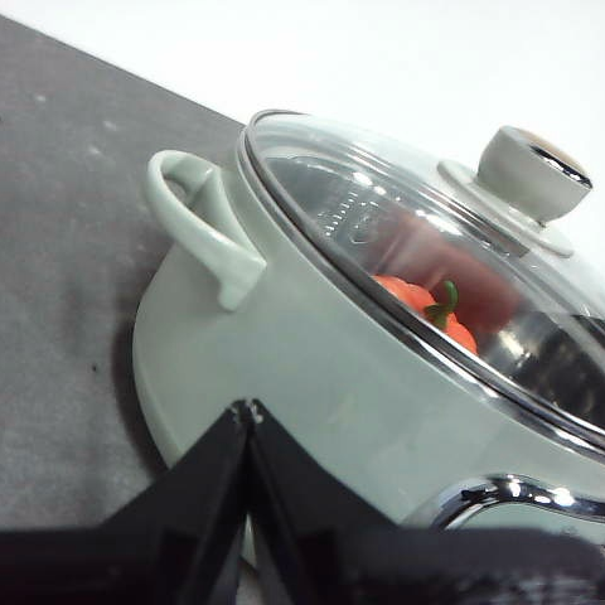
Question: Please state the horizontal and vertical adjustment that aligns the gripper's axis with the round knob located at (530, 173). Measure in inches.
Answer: Right by 4.5 inches / up by 1.6 inches.

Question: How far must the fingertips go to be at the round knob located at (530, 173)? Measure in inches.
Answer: 6.7 inches.

